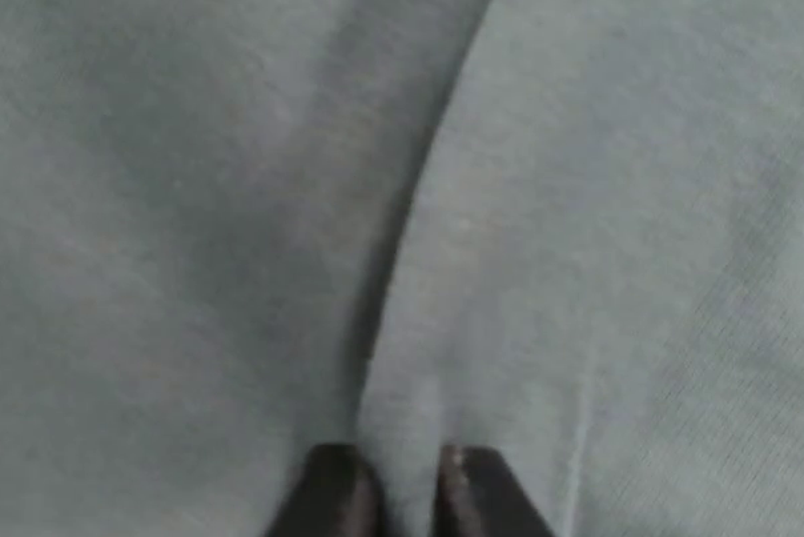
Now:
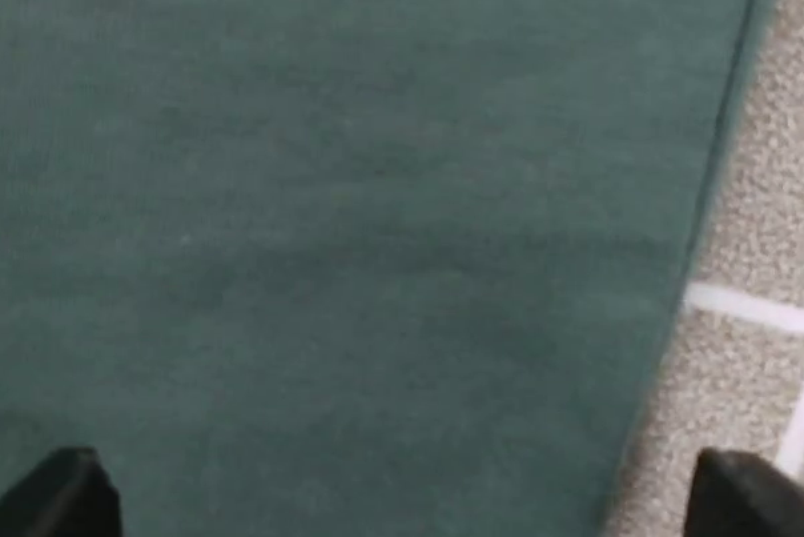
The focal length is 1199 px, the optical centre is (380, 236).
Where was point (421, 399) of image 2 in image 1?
out of view
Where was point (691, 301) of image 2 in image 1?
out of view
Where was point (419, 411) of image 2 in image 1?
out of view
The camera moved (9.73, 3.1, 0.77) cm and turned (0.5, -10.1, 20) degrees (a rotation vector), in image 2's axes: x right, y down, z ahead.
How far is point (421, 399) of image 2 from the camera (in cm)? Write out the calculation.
Same point in image 1: out of view, so can't triangulate
Depth: about 12.7 cm
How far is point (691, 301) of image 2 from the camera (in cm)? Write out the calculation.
Same point in image 1: out of view, so can't triangulate
Depth: about 12.5 cm
